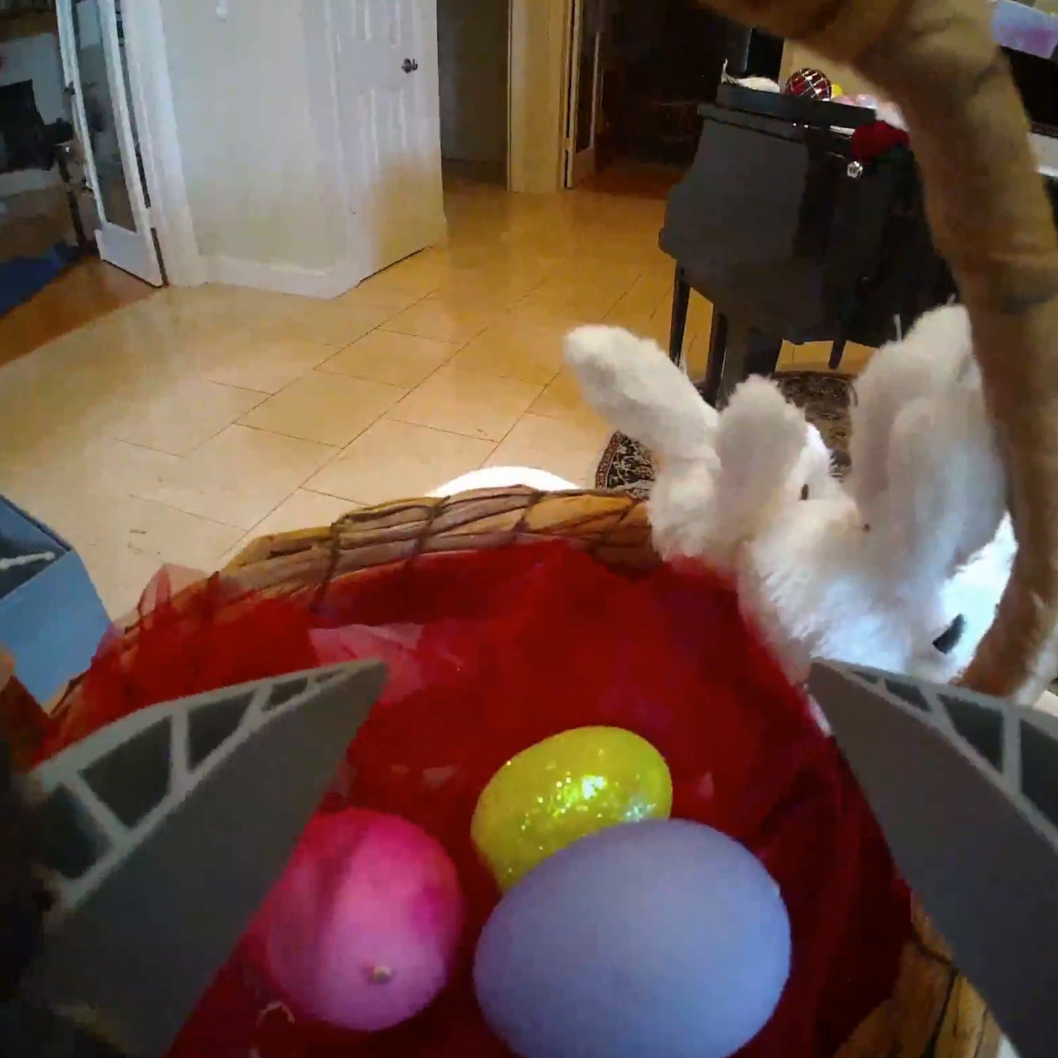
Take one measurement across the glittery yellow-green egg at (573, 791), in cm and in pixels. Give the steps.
True span ≈ 4.1 cm
Edges: (472, 839), (659, 752)
Span in the image = √((659 - 472)² + (839 - 752)²) = 206 px
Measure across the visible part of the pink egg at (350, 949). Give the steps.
True span ≈ 3.8 cm
Edges: (309, 1021), (421, 827)
Span in the image = √((421 - 309)² + (1021 - 827)²) = 224 px
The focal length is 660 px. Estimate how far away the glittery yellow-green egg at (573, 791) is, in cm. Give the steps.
Depth = focal length · true span / span in the image = 660 · 4.1 / 206 = 13.1 cm
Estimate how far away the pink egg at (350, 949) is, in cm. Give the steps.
Depth = focal length · true span / span in the image = 660 · 3.8 / 224 = 11.2 cm
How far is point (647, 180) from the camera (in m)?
4.838
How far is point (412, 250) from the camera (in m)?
3.269
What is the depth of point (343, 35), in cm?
244.9
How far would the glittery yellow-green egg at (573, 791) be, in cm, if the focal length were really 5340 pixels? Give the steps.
Depth = focal length · true span / span in the image = 5340 · 4.1 / 206 = 106.3 cm
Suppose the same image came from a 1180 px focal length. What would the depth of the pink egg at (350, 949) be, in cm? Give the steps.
Depth = focal length · true span / span in the image = 1180 · 3.8 / 224 = 20.0 cm
